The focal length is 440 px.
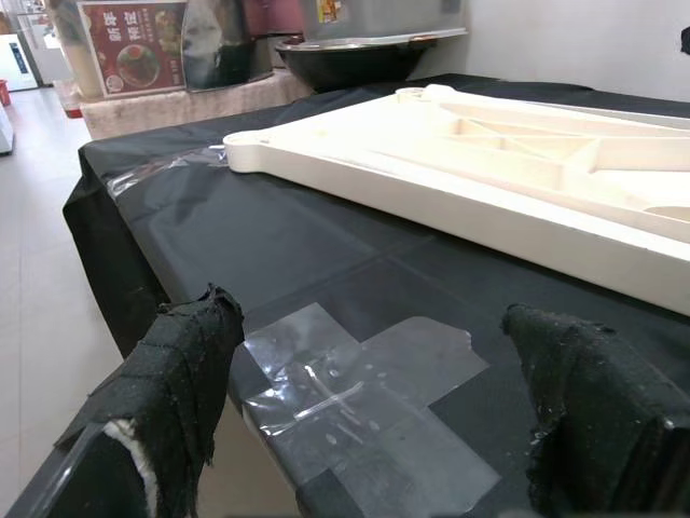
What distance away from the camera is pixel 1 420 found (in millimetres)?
963

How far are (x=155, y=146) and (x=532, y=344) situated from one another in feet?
1.993

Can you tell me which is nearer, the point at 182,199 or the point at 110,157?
the point at 182,199

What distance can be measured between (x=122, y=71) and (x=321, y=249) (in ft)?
2.716

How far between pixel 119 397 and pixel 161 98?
3.360 ft

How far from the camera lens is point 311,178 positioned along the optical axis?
43.0 cm

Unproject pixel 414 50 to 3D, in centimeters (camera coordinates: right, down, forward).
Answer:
(12.7, -40.9, 85.6)

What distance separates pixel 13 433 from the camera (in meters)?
0.936

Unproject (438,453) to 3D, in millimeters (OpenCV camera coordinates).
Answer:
(37, 82, 185)

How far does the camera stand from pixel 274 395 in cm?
21.7

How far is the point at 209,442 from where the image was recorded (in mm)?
83

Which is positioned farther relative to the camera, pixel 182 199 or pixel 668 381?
pixel 182 199

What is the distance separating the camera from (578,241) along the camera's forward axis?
27.0cm

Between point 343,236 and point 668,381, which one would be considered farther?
point 343,236

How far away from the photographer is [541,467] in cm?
7.7

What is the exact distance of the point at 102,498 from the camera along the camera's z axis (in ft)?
0.184

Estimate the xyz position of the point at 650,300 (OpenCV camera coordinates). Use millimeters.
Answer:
(175, 24, 254)

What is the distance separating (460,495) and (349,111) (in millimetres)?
501

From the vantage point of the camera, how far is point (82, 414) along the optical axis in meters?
0.060

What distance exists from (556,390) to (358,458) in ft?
0.412

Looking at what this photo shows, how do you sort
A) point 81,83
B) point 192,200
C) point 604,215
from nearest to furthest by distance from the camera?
point 604,215 < point 192,200 < point 81,83

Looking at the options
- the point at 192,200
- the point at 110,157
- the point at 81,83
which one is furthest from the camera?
the point at 81,83
